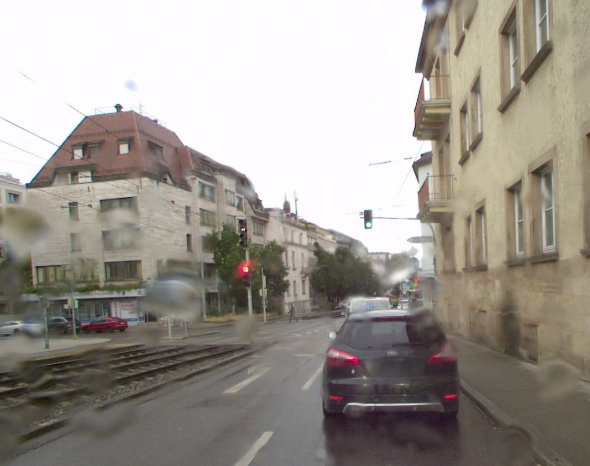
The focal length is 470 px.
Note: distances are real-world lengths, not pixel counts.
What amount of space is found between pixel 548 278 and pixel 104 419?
26.1 ft

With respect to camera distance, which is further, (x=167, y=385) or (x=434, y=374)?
(x=167, y=385)

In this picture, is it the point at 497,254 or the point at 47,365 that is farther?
the point at 47,365

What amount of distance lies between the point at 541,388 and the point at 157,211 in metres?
48.8

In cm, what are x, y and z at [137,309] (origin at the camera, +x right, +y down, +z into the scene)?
(-1545, 786, 5026)

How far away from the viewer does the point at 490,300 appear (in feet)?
42.3

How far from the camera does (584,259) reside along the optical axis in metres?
7.02

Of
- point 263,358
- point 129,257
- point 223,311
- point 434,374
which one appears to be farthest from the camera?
point 223,311

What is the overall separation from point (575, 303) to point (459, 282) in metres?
10.5

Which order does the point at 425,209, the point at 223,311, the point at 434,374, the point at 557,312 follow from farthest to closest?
the point at 223,311 → the point at 425,209 → the point at 557,312 → the point at 434,374

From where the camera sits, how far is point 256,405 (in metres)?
7.31

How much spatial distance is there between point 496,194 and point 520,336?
400 cm

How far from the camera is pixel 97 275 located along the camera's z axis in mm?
58477

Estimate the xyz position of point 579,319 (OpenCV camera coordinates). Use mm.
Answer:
(4722, 1376, 7136)

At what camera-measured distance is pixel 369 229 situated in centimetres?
2467

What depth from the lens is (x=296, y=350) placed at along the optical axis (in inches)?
648

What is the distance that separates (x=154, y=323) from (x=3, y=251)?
40896mm

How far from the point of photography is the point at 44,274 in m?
54.3

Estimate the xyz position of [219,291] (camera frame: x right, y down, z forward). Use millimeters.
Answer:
(-8297, 6804, 56060)

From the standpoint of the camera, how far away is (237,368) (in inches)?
482

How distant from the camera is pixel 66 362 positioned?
55.9ft

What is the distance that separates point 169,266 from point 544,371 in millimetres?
48647
